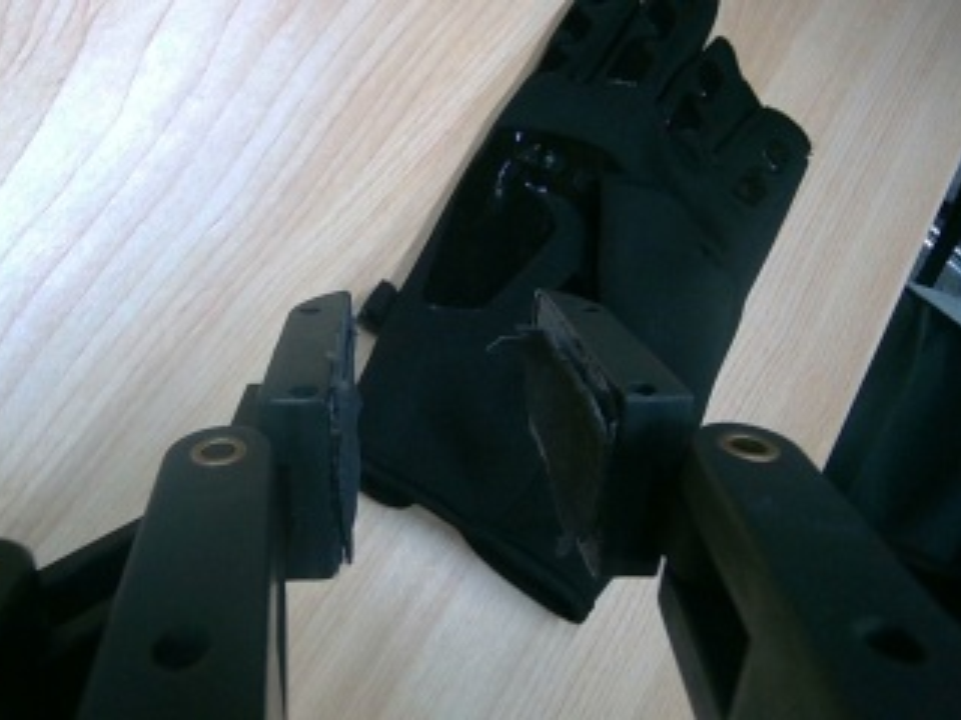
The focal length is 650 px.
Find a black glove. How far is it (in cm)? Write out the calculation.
Position in the image: (623, 199)
Edge pixels: (450, 205), (723, 356)
Apparent size = √((723 − 450)² + (356 − 205)²) = 312 px
True size ≈ 9.2 cm
Depth = focal length × true size ÷ apparent size = 650 × 9.2 ÷ 312 = 19.2 cm
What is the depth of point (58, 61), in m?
0.18
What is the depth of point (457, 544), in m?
0.18
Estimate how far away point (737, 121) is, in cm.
21.2
